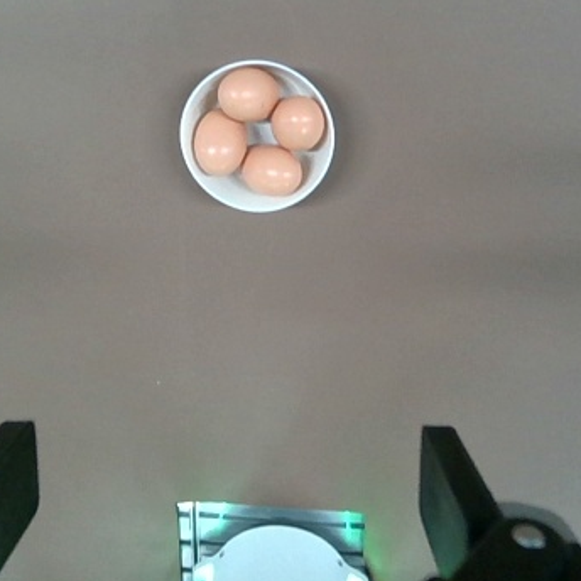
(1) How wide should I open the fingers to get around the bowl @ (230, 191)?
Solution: Something like 12.0 cm.
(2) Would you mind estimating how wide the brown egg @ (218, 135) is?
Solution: The brown egg @ (218, 135): about 3.9 cm.
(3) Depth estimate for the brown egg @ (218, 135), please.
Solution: Close to 50.8 cm.
